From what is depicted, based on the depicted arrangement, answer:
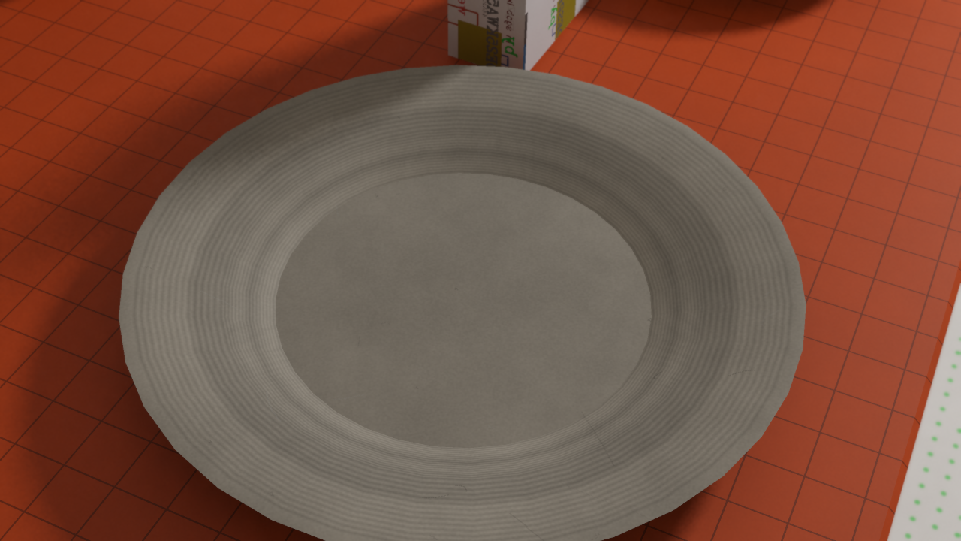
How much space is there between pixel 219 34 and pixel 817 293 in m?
0.225

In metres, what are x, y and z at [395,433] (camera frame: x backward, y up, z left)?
(-0.327, -0.041, 0.022)

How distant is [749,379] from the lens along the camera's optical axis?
328 mm

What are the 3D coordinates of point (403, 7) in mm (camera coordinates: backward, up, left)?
(-467, 95, 28)

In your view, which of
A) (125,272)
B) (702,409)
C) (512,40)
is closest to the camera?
(702,409)

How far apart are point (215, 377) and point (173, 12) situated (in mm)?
184

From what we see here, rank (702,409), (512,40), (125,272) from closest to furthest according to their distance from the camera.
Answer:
1. (702,409)
2. (125,272)
3. (512,40)

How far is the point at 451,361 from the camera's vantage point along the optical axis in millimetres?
344

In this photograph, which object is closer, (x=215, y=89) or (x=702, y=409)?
(x=702, y=409)

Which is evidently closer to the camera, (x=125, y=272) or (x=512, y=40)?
(x=125, y=272)

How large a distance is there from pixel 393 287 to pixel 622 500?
0.098 m

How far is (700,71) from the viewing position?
442mm

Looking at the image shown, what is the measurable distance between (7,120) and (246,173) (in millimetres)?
94

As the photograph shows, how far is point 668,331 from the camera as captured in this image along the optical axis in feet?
1.145

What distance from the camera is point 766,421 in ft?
1.038

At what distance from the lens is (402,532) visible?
0.294 m

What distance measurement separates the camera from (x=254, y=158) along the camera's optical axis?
0.387 m

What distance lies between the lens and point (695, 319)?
0.348 metres

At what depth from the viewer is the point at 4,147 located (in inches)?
16.11

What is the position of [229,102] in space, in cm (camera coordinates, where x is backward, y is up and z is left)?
(-42.7, 5.5, 8.3)

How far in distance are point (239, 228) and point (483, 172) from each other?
78 mm

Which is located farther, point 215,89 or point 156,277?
point 215,89

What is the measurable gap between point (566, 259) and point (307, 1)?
16.2cm
